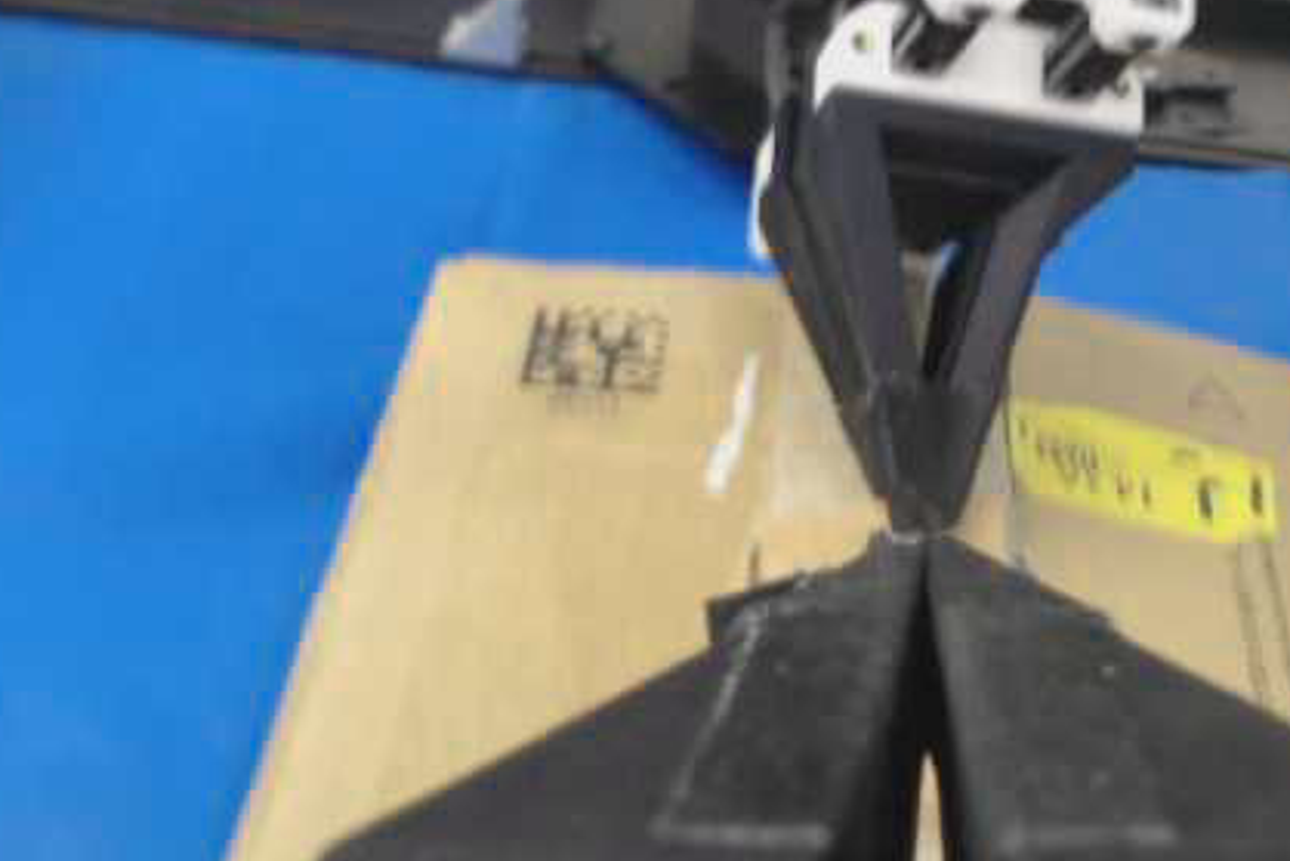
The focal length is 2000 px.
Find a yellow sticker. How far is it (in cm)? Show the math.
Location: (1087, 461)
Edges: (1010, 442), (1276, 508)
Apparent span = sqrt((1276 - 1010)**2 + (508 - 442)**2) = 274 px
Actual span ~ 6.0 cm
Depth = focal length * actual span / apparent span = 2000 * 6.0 / 274 = 43.8 cm
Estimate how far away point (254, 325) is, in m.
0.63
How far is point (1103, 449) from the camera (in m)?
0.44
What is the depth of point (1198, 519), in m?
0.43
